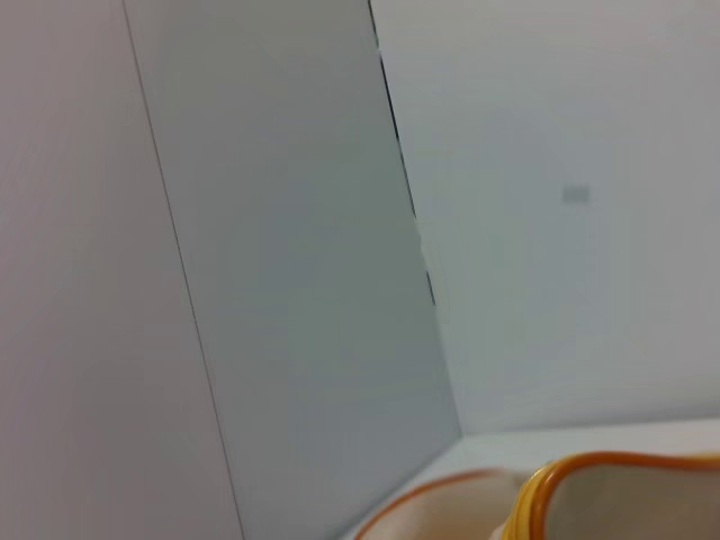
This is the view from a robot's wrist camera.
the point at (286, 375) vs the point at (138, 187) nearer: The point at (138, 187).
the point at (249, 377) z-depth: 61.2 cm.
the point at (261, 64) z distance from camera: 69.7 cm.
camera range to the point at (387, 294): 84.6 cm.
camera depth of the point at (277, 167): 69.9 cm.
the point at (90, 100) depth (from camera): 50.7 cm.
